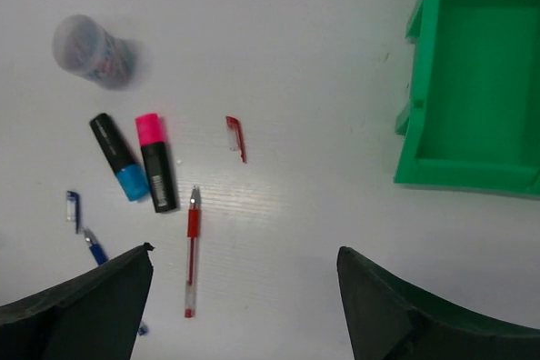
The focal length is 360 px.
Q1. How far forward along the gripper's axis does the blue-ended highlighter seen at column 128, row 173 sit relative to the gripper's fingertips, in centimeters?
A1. ~19.0 cm

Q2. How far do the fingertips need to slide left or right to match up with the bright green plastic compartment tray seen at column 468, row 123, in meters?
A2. 0.199 m to the right

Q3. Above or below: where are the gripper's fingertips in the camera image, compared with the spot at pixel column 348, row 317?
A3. above

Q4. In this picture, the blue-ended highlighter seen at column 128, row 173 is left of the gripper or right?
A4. left

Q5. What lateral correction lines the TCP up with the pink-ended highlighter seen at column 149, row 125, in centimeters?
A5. 10.9 cm to the left

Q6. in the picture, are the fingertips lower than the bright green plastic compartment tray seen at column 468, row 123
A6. yes

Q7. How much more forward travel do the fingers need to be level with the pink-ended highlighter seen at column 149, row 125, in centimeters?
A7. ~22.6 cm

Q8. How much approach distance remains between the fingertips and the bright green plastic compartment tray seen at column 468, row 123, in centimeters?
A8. ~19.0 cm

